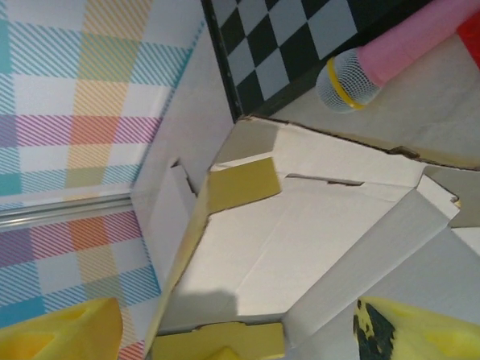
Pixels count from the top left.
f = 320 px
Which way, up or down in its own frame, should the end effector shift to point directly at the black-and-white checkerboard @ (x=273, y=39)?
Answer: Shift up.
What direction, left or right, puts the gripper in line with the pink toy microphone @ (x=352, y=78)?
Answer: Confirmed: right.
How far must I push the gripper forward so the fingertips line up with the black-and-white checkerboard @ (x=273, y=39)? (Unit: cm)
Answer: Roughly 29cm ahead of the tips.
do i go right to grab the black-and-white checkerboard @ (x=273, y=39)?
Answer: yes
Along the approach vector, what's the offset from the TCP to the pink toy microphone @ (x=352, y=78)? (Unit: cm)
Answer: Close to 20cm.
